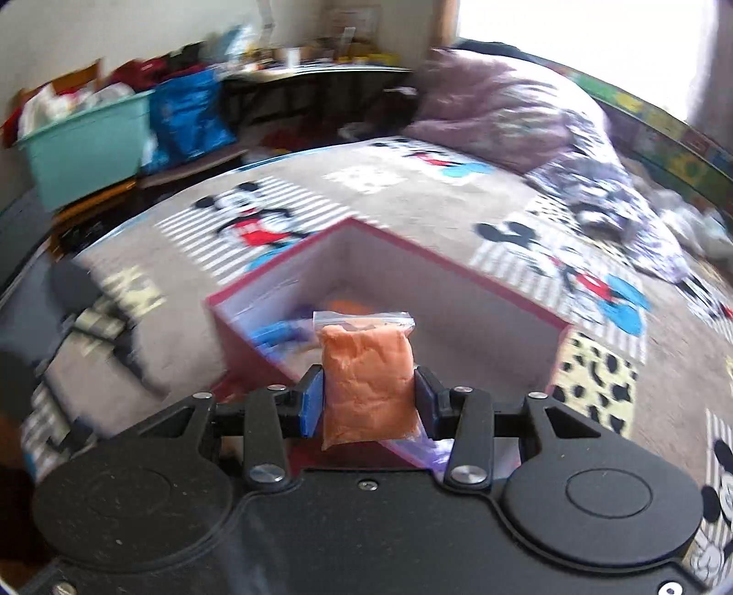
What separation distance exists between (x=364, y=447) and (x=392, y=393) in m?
0.09

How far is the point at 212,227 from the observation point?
541 mm

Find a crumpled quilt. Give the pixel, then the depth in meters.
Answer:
[504,113], 0.913 meters

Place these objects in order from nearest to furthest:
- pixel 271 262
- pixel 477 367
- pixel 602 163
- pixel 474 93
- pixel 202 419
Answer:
pixel 202 419 → pixel 271 262 → pixel 477 367 → pixel 602 163 → pixel 474 93

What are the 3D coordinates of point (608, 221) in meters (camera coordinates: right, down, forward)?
(0.590, -0.185, 0.673)

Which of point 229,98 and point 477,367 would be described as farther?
point 229,98

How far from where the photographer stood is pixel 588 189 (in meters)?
0.75

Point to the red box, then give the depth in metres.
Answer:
(274, 283), 0.341 metres

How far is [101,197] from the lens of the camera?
82.7cm

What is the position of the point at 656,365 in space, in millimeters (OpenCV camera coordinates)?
(449, 107, 382)

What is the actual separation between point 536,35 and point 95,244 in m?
1.81

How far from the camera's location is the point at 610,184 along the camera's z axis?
0.76 meters

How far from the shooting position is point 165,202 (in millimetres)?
632

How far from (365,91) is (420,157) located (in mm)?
1132

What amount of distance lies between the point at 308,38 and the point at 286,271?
78.29 inches

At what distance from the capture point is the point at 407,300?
0.40m

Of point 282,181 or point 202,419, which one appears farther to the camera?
point 282,181

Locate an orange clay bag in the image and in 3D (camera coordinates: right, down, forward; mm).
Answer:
(366, 379), at (-1, 33, 131)

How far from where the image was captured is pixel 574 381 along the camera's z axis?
0.36m

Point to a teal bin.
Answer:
[83,152]

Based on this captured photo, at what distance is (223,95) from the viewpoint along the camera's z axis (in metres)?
1.09
